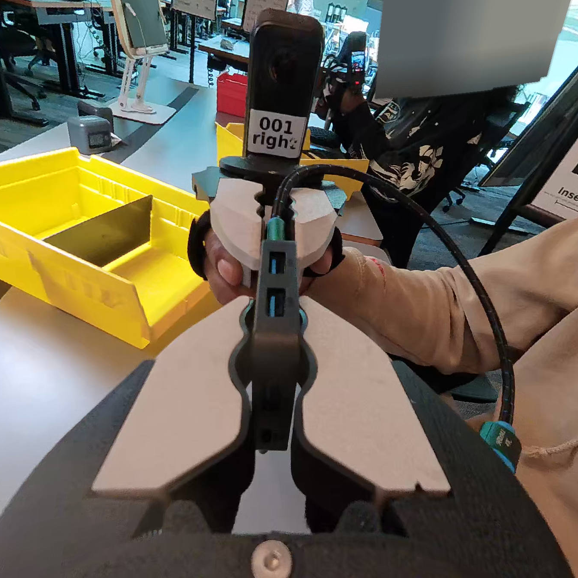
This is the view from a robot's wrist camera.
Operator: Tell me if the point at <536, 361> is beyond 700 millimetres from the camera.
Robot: no
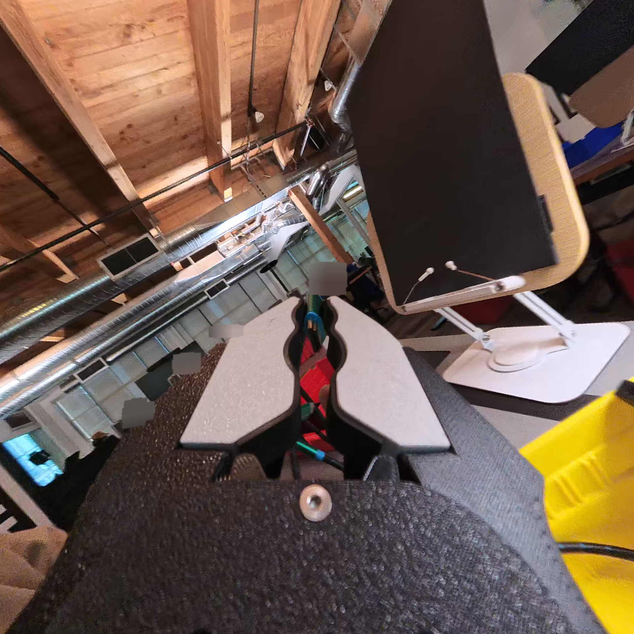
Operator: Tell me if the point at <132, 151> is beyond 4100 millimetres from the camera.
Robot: no
